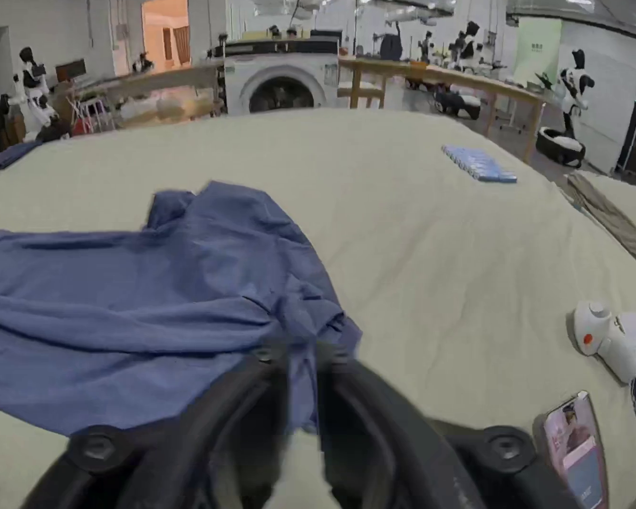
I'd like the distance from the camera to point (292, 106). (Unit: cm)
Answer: 131.3
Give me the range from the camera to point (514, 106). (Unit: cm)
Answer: 314.3
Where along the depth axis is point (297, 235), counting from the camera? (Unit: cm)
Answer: 32.6
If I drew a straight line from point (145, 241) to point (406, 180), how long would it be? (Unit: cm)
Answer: 43.9
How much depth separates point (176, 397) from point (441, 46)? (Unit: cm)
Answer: 462.0
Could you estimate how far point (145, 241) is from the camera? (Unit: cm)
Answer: 29.8
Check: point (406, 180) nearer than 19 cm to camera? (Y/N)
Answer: N.
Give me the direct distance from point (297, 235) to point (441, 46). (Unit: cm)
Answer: 735.6
